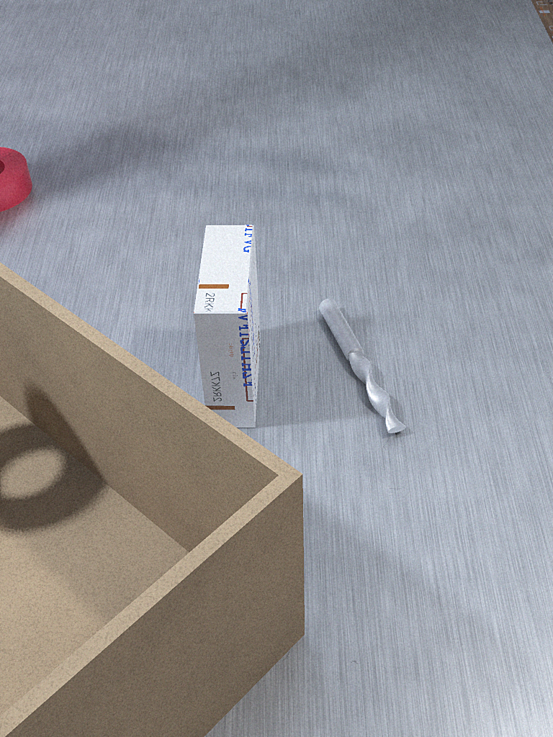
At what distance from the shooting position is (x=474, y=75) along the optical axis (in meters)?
0.81

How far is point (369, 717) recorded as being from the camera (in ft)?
1.30

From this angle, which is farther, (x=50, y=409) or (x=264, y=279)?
(x=264, y=279)

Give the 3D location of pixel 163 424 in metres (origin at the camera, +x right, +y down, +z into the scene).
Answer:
(-0.049, 0.024, 0.390)

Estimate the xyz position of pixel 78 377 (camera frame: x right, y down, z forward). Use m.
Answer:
(-0.094, 0.004, 0.431)

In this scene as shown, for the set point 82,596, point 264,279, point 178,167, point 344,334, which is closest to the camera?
point 82,596

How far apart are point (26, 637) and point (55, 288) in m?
0.26

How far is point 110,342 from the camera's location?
39.6 cm

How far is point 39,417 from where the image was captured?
0.51m

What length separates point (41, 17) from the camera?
3.034 ft

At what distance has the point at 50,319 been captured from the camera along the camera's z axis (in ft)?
1.36

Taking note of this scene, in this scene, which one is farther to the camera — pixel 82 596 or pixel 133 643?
pixel 82 596

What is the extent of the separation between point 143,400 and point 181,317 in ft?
0.66

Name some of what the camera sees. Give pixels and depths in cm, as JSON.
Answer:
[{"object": "box", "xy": [229, 323], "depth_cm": 46.1}]

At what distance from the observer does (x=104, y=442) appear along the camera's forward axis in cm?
45.5

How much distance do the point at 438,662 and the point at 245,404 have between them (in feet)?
0.56

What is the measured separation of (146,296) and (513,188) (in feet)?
0.95

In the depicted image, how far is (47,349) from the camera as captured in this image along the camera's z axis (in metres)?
0.44
